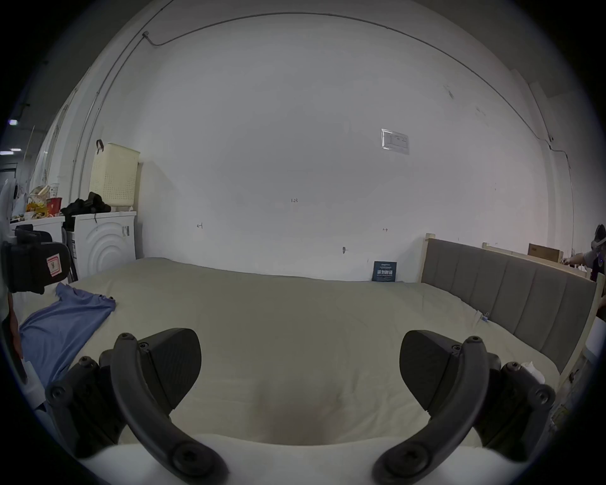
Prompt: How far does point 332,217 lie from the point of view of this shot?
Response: About 1094 mm.

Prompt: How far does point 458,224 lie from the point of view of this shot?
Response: About 1082 mm.

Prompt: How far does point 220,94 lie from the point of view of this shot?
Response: About 968 mm.

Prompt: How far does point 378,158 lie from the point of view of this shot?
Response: About 1041 mm.

